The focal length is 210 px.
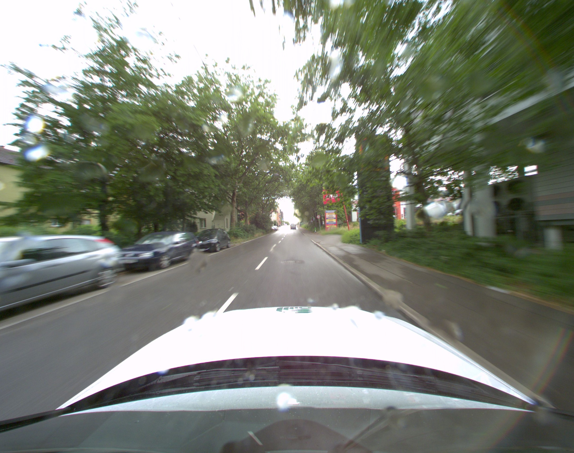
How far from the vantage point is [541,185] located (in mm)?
11223

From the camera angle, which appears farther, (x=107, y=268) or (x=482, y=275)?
(x=107, y=268)

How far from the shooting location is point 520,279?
441cm

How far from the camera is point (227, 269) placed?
779 centimetres

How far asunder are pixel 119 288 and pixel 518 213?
1932 centimetres

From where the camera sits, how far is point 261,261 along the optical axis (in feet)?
30.8

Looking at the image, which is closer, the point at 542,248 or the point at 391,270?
the point at 542,248

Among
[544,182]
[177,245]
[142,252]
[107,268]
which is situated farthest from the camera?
[544,182]

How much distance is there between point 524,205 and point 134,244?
70.1 feet

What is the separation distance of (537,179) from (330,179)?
35.4 ft

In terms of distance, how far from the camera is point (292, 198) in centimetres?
4854

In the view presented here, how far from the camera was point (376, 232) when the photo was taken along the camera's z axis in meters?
12.7

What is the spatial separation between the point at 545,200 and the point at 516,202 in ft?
9.21

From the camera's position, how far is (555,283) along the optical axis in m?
3.75

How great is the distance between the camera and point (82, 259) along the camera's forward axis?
515 cm

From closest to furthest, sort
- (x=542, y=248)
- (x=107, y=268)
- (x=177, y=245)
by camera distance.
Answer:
(x=542, y=248)
(x=107, y=268)
(x=177, y=245)

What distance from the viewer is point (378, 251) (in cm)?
1061

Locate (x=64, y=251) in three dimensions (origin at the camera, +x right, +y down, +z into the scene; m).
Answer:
(-5.88, 0.68, 5.58)

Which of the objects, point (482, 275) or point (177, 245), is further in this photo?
point (177, 245)

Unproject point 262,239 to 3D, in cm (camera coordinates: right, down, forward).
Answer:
(-334, 168, 2509)

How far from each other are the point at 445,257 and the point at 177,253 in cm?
998

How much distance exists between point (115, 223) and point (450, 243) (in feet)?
87.3

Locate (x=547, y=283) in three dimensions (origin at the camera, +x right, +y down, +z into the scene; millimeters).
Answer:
(4609, 1032, 3852)
